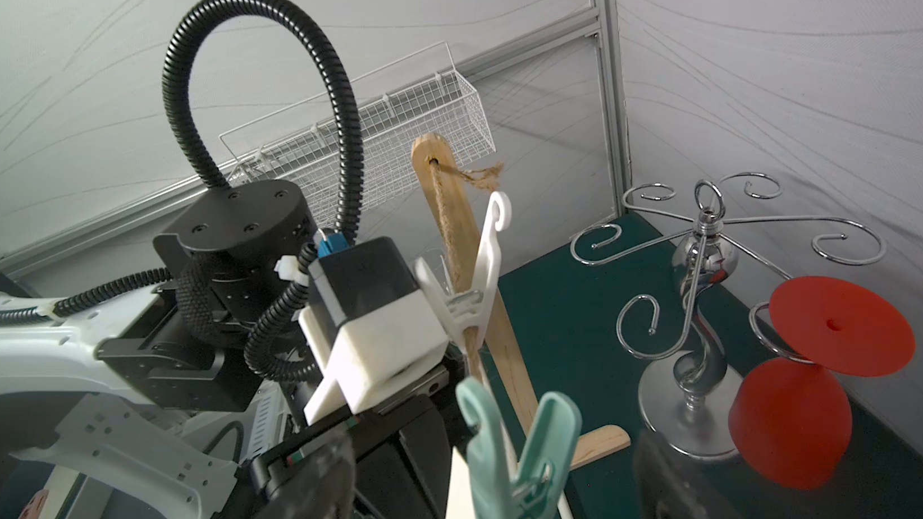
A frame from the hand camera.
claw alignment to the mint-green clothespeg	right 0 centimetres; down 1 centimetre
